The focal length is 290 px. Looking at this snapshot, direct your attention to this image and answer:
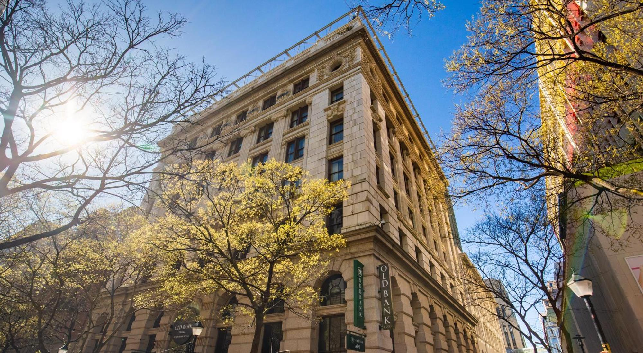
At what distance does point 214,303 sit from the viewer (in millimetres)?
18000

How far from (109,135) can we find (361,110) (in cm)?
1568

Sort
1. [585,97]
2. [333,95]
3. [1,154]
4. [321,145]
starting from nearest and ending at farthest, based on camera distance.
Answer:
[1,154], [585,97], [321,145], [333,95]

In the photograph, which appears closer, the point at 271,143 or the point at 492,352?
the point at 271,143

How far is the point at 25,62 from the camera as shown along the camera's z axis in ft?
26.8

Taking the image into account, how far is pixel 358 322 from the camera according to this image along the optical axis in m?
12.1

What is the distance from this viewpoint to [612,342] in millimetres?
22812

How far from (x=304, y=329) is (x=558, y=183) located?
1385 centimetres

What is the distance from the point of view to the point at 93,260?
1959 cm

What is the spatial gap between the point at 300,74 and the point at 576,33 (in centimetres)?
2502

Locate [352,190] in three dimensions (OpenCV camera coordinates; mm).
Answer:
(1838, 828, 17281)

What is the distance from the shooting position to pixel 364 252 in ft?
47.8

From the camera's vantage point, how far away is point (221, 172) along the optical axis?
13.8 metres

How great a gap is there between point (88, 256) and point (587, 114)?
2800cm

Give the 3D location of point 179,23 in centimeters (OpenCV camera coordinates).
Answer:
(-447, -482, 910)

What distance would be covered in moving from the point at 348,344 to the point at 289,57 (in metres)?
32.8

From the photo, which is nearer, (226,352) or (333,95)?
(226,352)

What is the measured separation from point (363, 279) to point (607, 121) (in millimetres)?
14968

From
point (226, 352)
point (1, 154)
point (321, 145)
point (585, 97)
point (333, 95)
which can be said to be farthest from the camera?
point (333, 95)

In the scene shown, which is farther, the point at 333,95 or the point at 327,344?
the point at 333,95

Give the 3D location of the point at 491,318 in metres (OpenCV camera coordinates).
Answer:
(33.88, 28.34, 57.56)

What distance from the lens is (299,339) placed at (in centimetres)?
1354

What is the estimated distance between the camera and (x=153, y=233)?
15.5 metres
